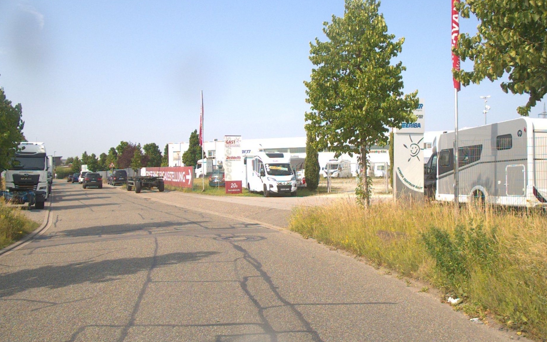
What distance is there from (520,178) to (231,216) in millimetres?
10272

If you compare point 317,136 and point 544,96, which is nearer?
point 544,96

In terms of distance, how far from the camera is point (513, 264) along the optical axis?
522 cm

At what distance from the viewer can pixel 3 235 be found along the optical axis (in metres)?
11.9

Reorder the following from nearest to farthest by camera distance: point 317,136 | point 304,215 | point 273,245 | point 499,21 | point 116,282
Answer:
point 499,21 → point 116,282 → point 273,245 → point 317,136 → point 304,215

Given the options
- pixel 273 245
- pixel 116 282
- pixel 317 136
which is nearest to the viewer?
pixel 116 282

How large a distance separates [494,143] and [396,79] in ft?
16.9

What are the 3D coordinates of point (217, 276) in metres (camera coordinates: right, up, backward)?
(-0.85, -1.53, -7.25)

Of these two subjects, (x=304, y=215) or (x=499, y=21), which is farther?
(x=304, y=215)

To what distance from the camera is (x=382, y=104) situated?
10.8 meters

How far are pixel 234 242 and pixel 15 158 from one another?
21.8ft

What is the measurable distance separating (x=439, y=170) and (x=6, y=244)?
14.4 m

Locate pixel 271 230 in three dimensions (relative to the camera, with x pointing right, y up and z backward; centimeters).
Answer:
(-7, -162, -1356)

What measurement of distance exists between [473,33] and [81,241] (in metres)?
10.1

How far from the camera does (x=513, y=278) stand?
503 centimetres

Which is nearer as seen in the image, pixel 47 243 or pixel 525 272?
pixel 525 272

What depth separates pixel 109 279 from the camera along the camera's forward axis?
24.2ft

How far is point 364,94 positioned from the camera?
10908 mm

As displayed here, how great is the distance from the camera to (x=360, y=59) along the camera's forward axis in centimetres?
1134

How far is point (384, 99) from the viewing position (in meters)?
11.6

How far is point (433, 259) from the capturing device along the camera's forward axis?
6347mm

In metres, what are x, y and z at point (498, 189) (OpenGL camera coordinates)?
(6.89, -0.54, -14.53)

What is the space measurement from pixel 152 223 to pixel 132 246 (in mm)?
5314
